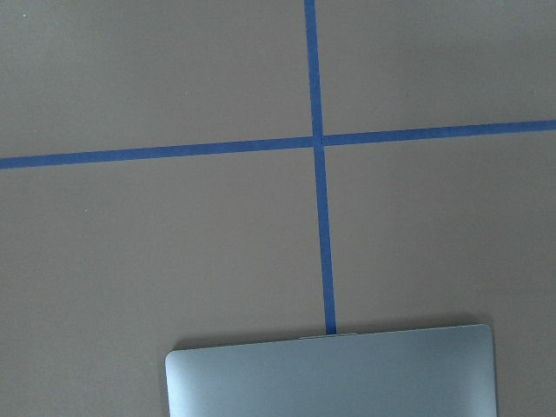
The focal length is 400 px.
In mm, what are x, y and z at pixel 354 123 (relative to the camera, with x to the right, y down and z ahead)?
(71, -82, 379)

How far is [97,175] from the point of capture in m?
0.378

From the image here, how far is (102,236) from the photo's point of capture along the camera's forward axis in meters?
0.379

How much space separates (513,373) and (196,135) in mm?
377

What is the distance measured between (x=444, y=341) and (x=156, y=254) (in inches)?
11.04

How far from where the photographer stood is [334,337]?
37.6cm

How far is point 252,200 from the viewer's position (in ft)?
1.245

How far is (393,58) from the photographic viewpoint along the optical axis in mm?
377

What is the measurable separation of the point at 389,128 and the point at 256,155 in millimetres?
127

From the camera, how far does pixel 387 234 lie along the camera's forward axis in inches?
15.01

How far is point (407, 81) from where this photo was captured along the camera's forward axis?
37.8cm

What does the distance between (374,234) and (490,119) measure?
154 millimetres

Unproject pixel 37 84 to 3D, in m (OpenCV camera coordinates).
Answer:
(-0.224, -0.118, 0.375)

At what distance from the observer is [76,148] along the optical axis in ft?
1.237

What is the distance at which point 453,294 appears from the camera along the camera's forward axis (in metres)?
0.383

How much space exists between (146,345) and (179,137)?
0.198m

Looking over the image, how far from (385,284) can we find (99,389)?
0.288 meters

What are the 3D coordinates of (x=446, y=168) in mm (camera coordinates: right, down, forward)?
(158, -40, 380)
